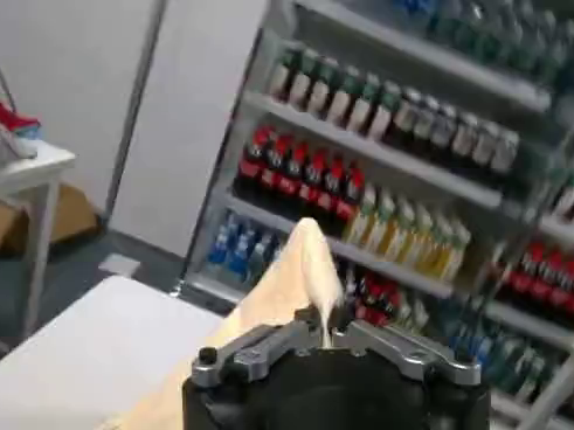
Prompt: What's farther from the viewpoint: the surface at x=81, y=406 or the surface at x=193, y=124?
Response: surface at x=193, y=124

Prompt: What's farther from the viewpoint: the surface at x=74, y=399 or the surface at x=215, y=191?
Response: surface at x=215, y=191

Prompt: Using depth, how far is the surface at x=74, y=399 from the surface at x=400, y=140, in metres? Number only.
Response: 1.19

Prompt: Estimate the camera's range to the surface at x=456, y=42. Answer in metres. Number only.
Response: 1.25

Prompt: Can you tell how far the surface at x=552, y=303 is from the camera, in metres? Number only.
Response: 1.37

